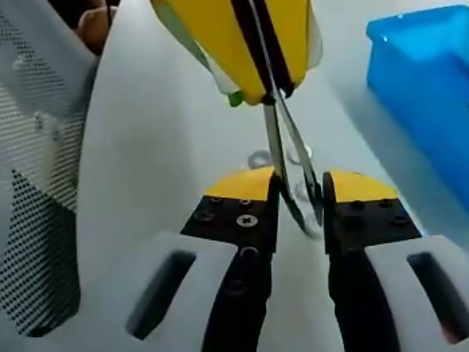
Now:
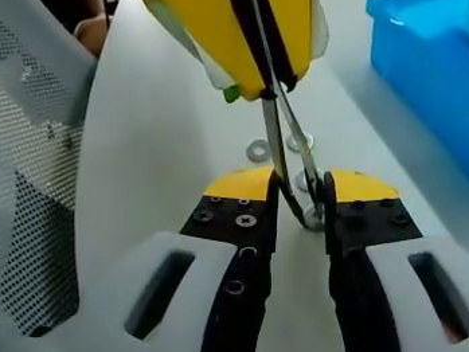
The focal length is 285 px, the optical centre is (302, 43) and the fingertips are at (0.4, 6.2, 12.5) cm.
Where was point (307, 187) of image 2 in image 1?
[306, 193]
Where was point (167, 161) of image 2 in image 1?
[168, 166]
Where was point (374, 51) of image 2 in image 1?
[370, 72]
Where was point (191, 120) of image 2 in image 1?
[189, 121]
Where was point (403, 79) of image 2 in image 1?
[397, 100]
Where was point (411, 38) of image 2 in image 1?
[407, 61]
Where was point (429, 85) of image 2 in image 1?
[421, 108]
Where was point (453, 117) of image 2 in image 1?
[442, 138]
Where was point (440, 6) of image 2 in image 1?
[435, 31]
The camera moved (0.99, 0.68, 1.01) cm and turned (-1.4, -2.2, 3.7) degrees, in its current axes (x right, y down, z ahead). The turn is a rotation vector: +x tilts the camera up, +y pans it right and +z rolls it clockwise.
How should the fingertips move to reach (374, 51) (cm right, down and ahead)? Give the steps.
Same point in image 1: (370, 72)
Lens distortion: small
Without the rotation = (370, 72) rotated by (1.4, 2.2, -3.7) degrees = (383, 60)
Shift in x = 383 - 374 = 9 px, too small to triangulate
Estimated depth: about 20.1 cm
Right of the camera = (x - centre x) * depth / focal length = (374 - 302) * 20.1 / 285 = 5.1 cm
Down from the camera = (y - centre y) * depth / focal length = (51 - 43) * 20.1 / 285 = 0.6 cm
Offset = (right, down, depth) - fingertips = (5.1, 0.6, 20.1) - (0.4, 6.2, 12.5) = (4.7, -5.6, 7.6) cm
If I closed now, would that point be between the fingertips? no
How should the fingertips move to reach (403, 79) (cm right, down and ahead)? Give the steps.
Same point in image 1: (397, 100)
Lens distortion: small
Without the rotation = (397, 100) rotated by (1.4, 2.2, -3.7) degrees = (412, 87)
Shift in x = 412 - 403 = 9 px, too small to triangulate
Estimated depth: about 17.5 cm
Right of the camera: about 6.5 cm
Down from the camera: about 2.4 cm
Offset = (right, down, depth) - fingertips = (6.5, 2.4, 17.5) - (0.4, 6.2, 12.5) = (6.1, -3.8, 5.0) cm
If I closed now, would that point be between the fingertips? no
